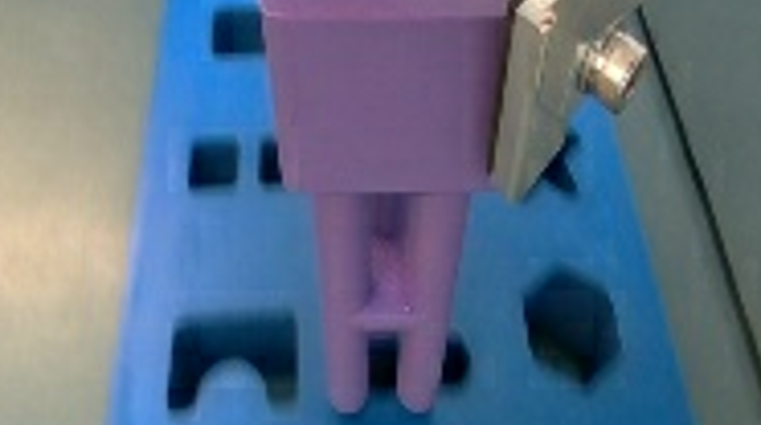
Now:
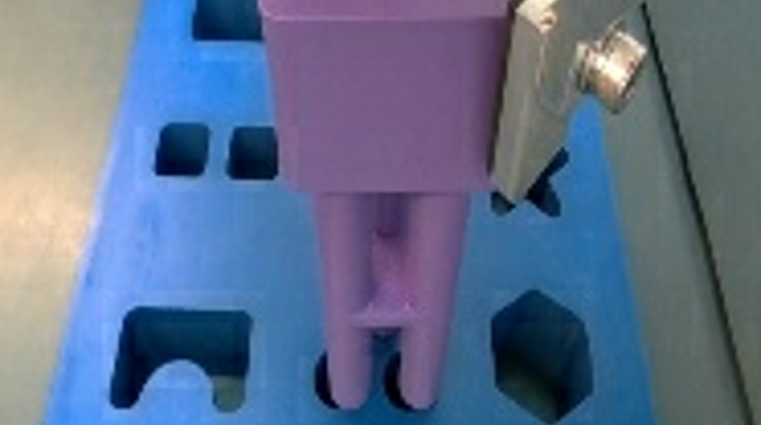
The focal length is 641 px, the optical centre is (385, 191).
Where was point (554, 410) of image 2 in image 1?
[581, 375]
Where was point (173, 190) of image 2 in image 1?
[209, 200]
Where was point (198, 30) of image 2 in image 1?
[218, 45]
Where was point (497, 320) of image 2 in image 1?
[527, 292]
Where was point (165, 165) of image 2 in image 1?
[198, 177]
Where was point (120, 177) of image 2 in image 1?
[156, 194]
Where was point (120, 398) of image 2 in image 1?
[178, 402]
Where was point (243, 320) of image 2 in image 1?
[289, 317]
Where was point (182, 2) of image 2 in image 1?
[198, 20]
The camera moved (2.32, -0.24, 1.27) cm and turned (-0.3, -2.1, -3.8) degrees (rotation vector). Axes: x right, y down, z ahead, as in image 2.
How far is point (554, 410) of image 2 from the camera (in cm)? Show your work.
In image 1: (581, 375)
Lens distortion: small, but non-square pixels can throw off triangulation
Depth by eye ≈ 28.4 cm
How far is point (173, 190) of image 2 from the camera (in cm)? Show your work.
In image 1: (209, 200)
Lens distortion: small
Corrected for the turn = (209, 200) rotated by (0.3, 2.1, 3.8) degrees = (234, 186)
Shift in x = 234 - 173 = 61 px
Pixels from centre = 234 - 385 = -151 px
Depth = (focal length * move right - pixels from centre * move ahead) / shift = (641 * 2.32 - (-151) * 1.27) / 61 = (1487.12 - (-191.77)) / 61 = 1678.89 / 61 = 27.5 cm
